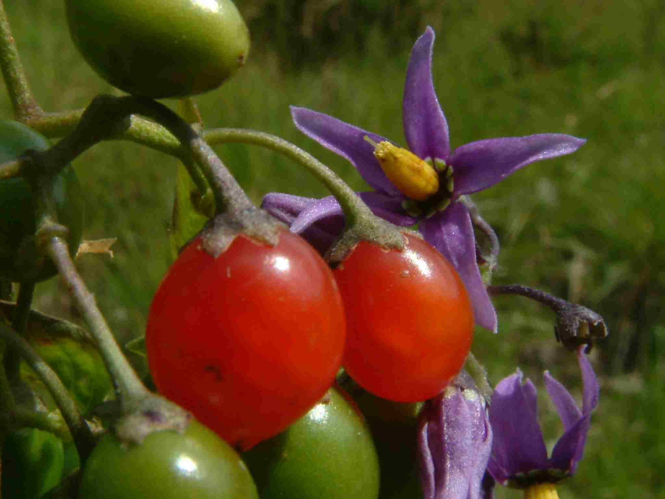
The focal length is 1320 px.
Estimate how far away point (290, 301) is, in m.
0.052
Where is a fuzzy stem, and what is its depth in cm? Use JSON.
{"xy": [303, 159], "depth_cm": 5.9}
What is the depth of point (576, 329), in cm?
7.1
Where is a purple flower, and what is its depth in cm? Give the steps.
Pixel: (441, 163)
Endpoints: (295, 123), (569, 152)
Size in pixels = √((569 - 295)² + (152 - 123)²) = 276 px
Actual size ≈ 1.6 cm
Distance = focal length · actual size / size in pixels = 1320 · 1.6 / 276 = 7.7 cm
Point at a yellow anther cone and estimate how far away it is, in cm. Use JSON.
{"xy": [406, 170], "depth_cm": 7.4}
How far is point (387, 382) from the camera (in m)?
0.058
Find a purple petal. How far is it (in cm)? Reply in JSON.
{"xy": [504, 158], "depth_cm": 7.4}
